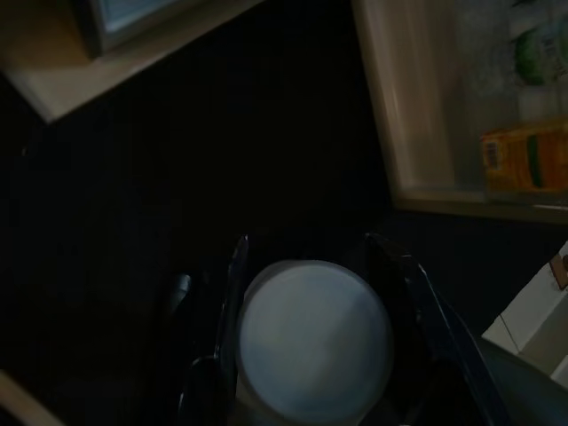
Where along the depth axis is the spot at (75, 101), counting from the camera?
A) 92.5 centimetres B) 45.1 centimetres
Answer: B
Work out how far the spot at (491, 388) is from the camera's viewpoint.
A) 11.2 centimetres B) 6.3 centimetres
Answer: B
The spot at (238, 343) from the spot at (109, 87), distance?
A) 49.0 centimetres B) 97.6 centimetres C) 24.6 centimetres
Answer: A
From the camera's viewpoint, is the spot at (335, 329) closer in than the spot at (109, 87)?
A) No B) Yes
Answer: B
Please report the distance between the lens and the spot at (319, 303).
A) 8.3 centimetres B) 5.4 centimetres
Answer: A
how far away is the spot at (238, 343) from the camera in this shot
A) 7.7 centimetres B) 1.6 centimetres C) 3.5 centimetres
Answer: A
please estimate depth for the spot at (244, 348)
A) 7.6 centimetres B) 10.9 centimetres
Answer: A
